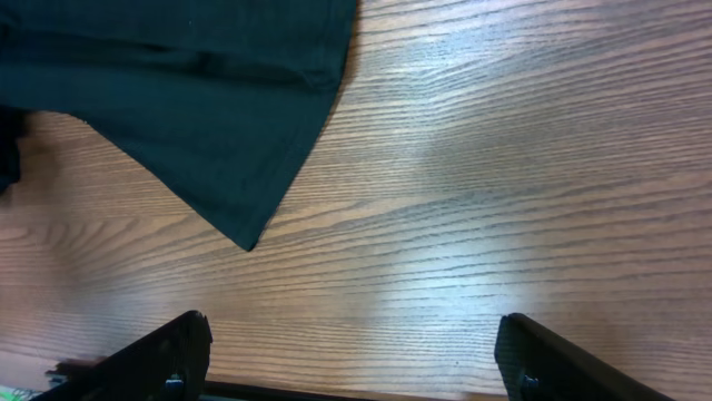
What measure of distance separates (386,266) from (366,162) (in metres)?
0.091

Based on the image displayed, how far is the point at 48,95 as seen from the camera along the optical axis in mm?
361

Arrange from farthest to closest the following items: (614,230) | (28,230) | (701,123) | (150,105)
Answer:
1. (28,230)
2. (150,105)
3. (614,230)
4. (701,123)

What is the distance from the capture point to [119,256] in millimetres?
409

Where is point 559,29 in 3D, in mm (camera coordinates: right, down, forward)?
(127, -104, 221)

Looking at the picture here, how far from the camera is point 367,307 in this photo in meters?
0.325

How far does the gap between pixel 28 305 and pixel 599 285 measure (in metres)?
0.677

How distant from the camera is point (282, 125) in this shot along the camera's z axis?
0.295 meters

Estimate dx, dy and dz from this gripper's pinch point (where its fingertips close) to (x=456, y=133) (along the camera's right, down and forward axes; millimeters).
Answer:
(74, -82, 163)

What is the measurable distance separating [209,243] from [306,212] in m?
0.117

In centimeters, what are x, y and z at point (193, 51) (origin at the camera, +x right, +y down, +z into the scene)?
(-13.5, -12.4, 30.3)

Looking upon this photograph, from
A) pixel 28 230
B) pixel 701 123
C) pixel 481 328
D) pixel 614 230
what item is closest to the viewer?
pixel 701 123

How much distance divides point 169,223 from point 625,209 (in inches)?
15.47

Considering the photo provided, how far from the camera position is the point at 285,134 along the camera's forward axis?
297 mm

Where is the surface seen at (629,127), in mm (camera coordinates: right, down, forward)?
(174, -45, 225)

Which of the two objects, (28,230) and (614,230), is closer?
(614,230)

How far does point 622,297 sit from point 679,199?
0.077 metres

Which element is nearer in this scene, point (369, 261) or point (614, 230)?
point (614, 230)

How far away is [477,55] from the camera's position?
0.783 ft

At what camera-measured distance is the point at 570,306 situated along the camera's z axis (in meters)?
0.270

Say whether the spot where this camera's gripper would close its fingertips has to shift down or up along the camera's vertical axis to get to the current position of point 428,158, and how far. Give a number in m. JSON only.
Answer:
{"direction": "up", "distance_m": 0.065}

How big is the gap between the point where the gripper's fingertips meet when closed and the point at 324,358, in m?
0.293

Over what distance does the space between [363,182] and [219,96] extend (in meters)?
0.143

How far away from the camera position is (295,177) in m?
0.308

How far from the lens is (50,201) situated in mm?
416

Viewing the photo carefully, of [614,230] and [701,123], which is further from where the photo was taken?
[614,230]

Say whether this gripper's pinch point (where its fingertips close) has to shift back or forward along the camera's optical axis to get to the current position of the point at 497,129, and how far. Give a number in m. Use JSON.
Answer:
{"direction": "forward", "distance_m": 0.154}
